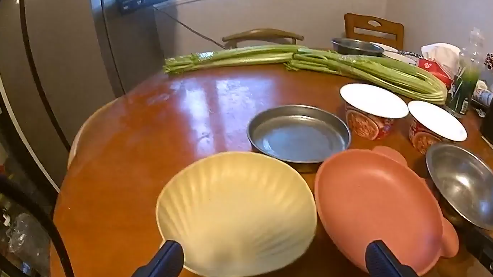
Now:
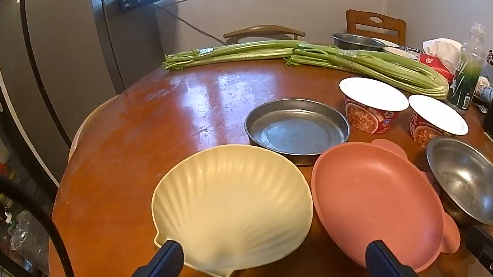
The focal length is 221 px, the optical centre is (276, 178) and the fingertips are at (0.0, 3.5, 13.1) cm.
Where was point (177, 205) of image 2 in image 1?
[182, 212]
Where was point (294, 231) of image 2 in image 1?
[298, 238]
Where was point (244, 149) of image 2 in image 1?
[248, 157]
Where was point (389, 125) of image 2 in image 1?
[388, 131]
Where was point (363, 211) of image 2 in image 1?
[365, 217]
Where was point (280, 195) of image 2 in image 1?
[284, 202]
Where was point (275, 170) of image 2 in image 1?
[278, 178]
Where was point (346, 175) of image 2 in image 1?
[348, 182]
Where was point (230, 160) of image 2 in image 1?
[233, 168]
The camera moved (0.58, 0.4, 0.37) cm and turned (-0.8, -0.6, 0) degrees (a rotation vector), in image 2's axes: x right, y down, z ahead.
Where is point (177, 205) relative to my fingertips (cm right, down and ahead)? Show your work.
Same point in image 1: (182, 212)
Lens distortion: small
Without the rotation = (182, 212) rotated by (0.8, 0.6, 0) degrees = (185, 209)
Shift in x = 185 - 177 = 8 px, too small to triangulate
Estimated depth ≈ 20.3 cm
Right of the camera ≈ -9.9 cm
Down from the camera ≈ 2.6 cm
From the fingertips = (right, down, depth) - fingertips = (-9.9, 2.6, 20.3) - (0.0, 3.5, 13.1) = (-9.9, -0.9, 7.2) cm
Would the fingertips close on that exact spot? no
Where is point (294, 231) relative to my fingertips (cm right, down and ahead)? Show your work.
Same point in image 1: (298, 238)
Lens distortion: small
Without the rotation = (298, 238) rotated by (0.8, 0.6, 0) degrees = (300, 235)
Shift in x = 300 - 294 = 6 px, too small to triangulate
Estimated depth ≈ 17.7 cm
Right of the camera = (x - centre x) · depth / focal length = (294 - 276) · 17.7 / 221 = 1.4 cm
Down from the camera = (y - centre y) · depth / focal length = (231 - 178) · 17.7 / 221 = 4.2 cm
From the fingertips = (right, down, depth) - fingertips = (1.4, 4.2, 17.7) - (0.0, 3.5, 13.1) = (1.4, 0.7, 4.6) cm
Would the fingertips close on that exact spot? no
